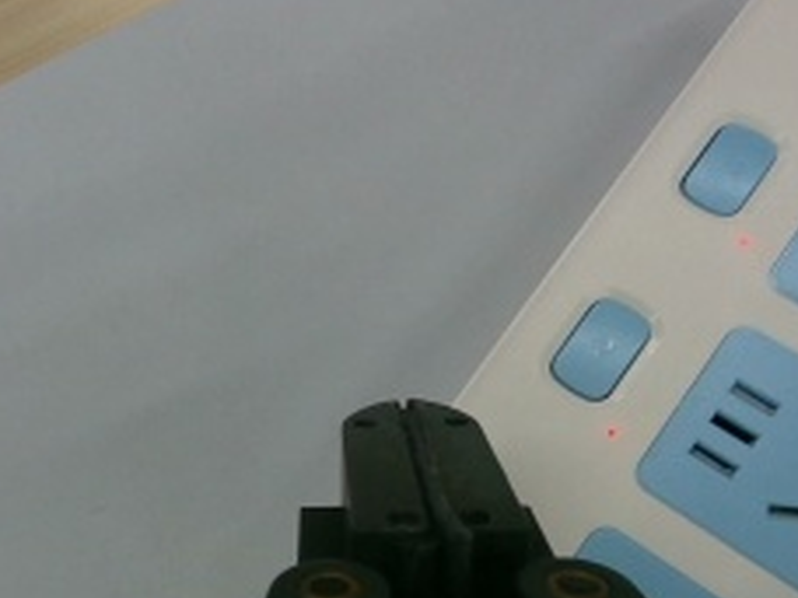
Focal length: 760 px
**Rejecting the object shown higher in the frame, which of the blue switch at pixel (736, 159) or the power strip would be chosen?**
The power strip

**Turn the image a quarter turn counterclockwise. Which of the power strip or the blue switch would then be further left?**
The blue switch

